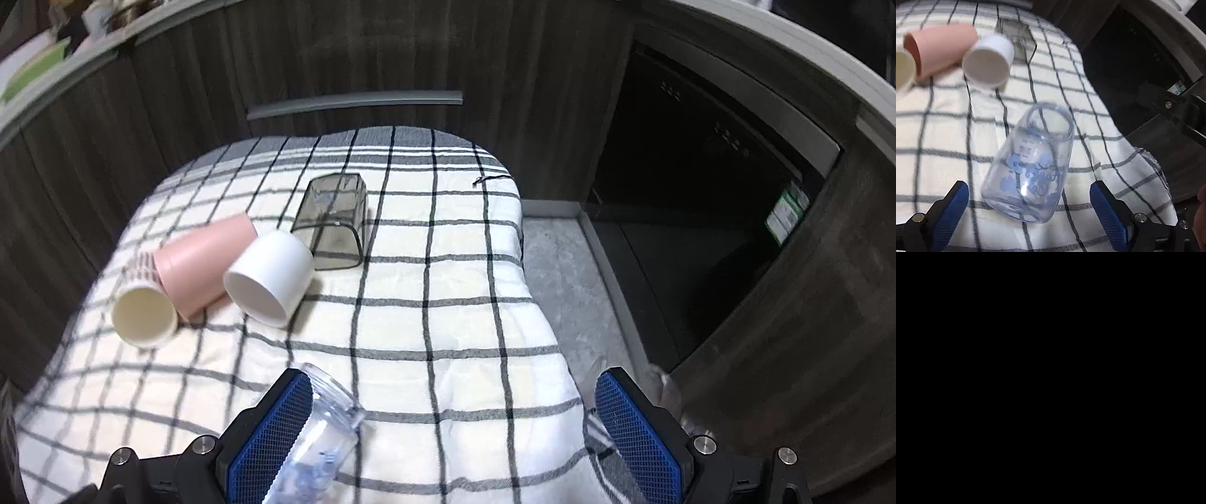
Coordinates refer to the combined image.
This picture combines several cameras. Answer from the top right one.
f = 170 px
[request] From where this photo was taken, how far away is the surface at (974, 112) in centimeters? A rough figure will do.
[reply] Around 21 centimeters.
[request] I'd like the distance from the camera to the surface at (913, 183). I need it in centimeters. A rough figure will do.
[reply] Around 13 centimeters.
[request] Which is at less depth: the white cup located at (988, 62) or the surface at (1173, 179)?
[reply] The white cup located at (988, 62).
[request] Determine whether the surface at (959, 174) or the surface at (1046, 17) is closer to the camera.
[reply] The surface at (959, 174).
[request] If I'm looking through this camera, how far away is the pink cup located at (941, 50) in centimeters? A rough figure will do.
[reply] Around 18 centimeters.
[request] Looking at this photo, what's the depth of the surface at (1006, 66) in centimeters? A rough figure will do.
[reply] Around 21 centimeters.
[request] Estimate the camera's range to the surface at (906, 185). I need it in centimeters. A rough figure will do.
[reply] Around 12 centimeters.
